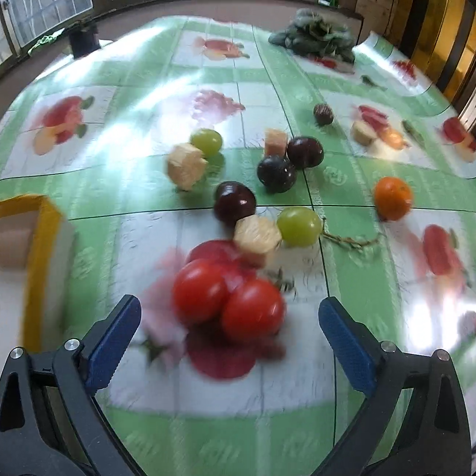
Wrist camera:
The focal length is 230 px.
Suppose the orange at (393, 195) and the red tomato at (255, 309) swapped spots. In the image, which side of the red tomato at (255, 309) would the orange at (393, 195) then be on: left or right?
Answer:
left
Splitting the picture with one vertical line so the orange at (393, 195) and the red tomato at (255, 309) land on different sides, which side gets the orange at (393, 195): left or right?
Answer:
right
